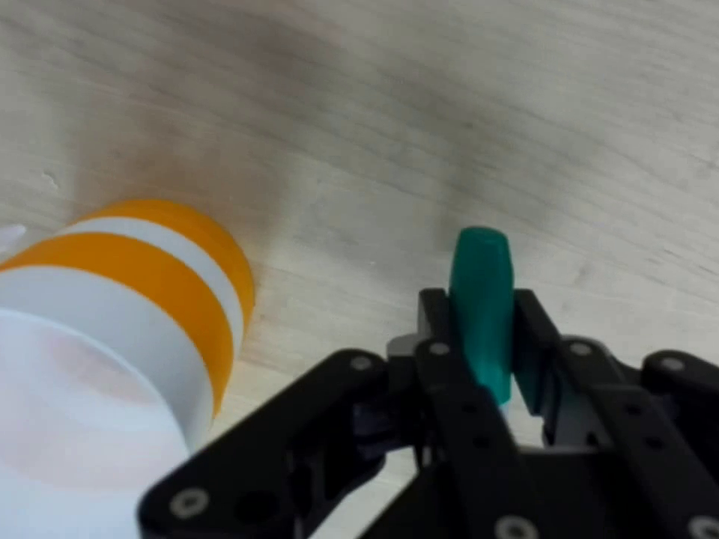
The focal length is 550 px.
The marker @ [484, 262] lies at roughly 0.15 m from the camera.
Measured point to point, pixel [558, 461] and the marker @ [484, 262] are 0.07 m apart.
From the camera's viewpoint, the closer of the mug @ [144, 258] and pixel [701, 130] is the mug @ [144, 258].
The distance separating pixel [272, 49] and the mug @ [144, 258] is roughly 0.07 m.
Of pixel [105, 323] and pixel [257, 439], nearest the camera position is pixel [257, 439].
